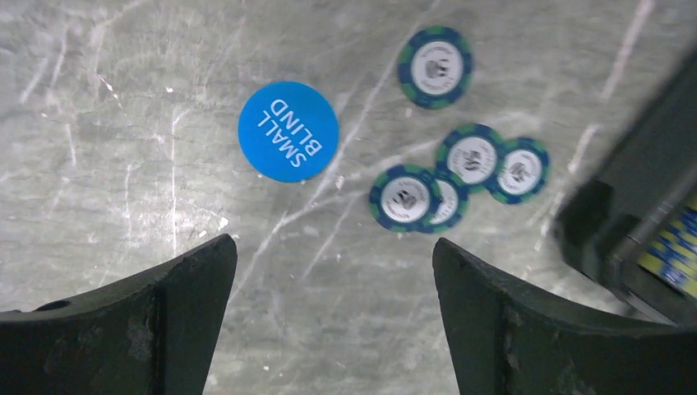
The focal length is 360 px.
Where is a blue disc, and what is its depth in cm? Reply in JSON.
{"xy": [288, 123], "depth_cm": 17.7}
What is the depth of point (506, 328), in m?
0.078
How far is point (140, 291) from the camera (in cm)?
8.4
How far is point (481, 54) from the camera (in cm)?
18.5
